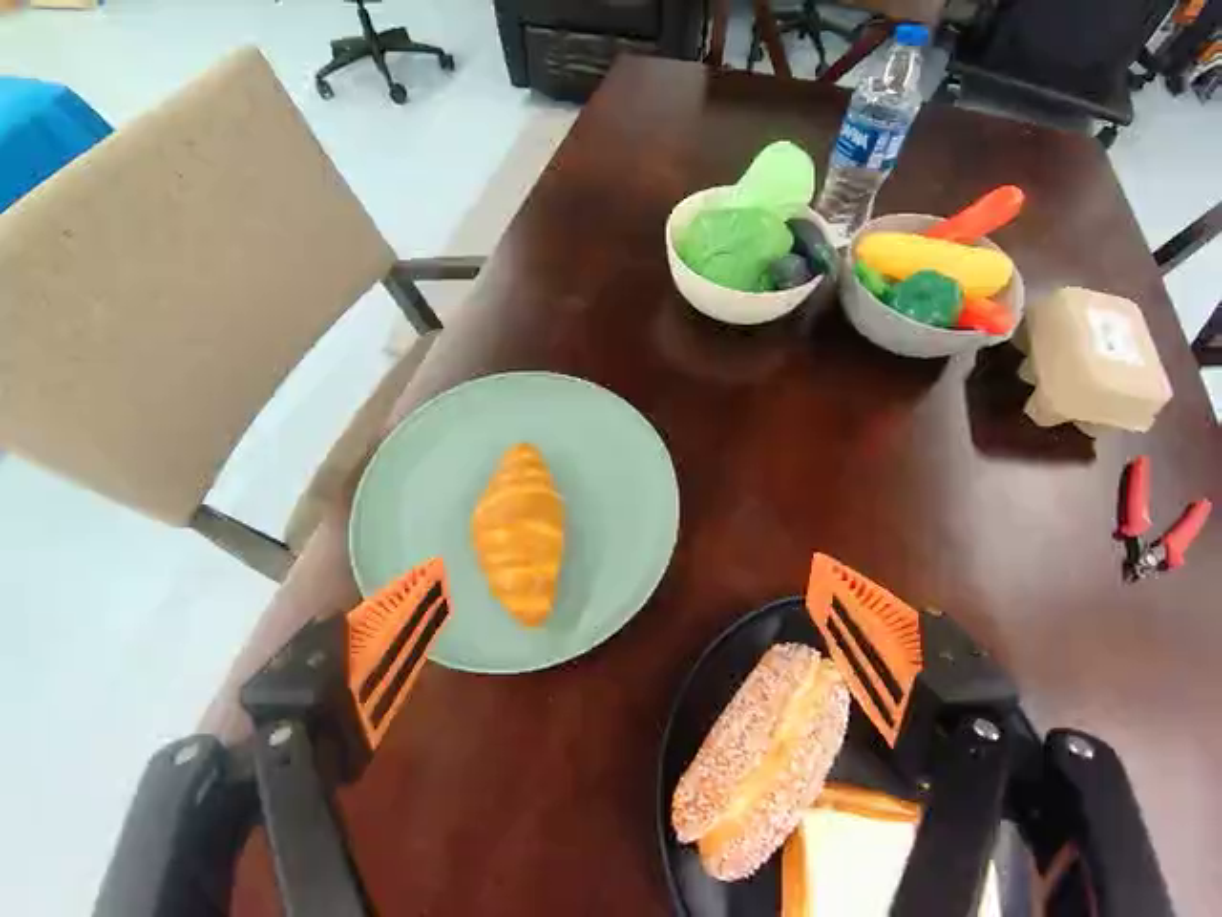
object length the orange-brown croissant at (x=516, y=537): 135 millimetres
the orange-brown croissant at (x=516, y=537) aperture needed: 68 millimetres
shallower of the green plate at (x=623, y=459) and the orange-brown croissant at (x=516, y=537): The orange-brown croissant
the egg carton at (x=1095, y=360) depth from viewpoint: 390 millimetres
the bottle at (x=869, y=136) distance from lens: 447 millimetres
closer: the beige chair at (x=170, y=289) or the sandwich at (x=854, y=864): The sandwich
